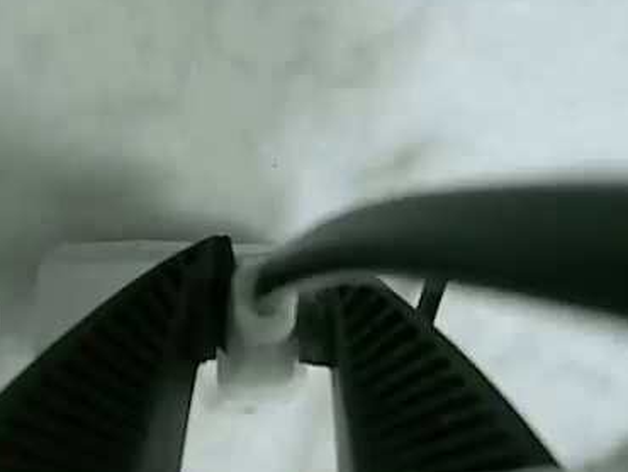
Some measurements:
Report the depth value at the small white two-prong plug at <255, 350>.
~11.8 cm.
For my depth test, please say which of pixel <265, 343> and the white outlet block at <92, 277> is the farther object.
The white outlet block at <92, 277>.
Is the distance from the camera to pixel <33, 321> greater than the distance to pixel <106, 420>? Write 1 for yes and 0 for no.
1
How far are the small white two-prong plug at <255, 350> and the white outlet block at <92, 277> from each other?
~4.0 cm.
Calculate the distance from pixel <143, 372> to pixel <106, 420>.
~1.0 cm.
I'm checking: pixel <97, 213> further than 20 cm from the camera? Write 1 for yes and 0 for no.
0
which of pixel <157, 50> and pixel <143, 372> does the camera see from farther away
Pixel <157, 50>.
